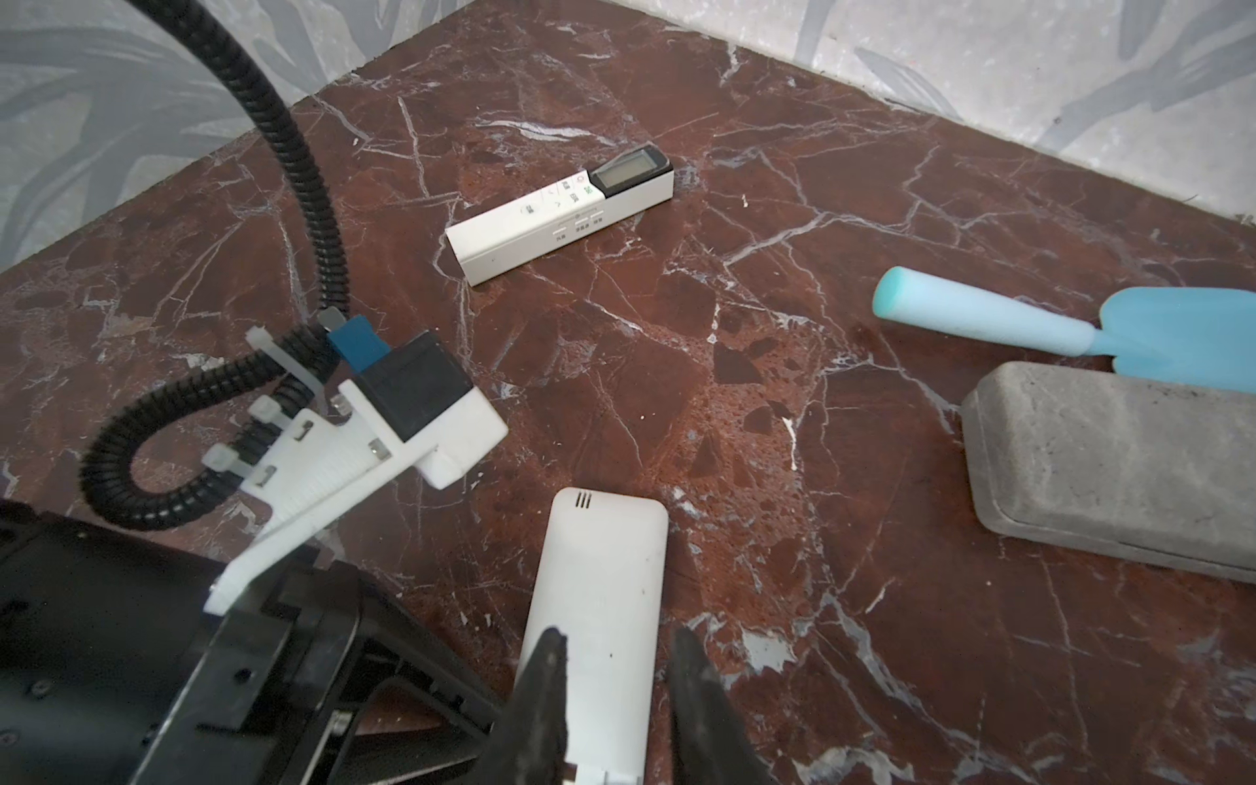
Question: If the grey stone block near <1109, 464> were knocked straight sideways toward the farther of the photo's left and right edges, which edge would it head for, left or right?
Answer: left

Question: Reading the picture upward from its lower edge, which comes last, the grey stone block near <1109, 464> or the white remote control near <577, 205>?
Answer: the white remote control

Question: Suppose a coordinate system puts the grey stone block near <1109, 464> at a lower x than the white remote control near <577, 205>. Toward which image side, left or right, does x increase?
Answer: left

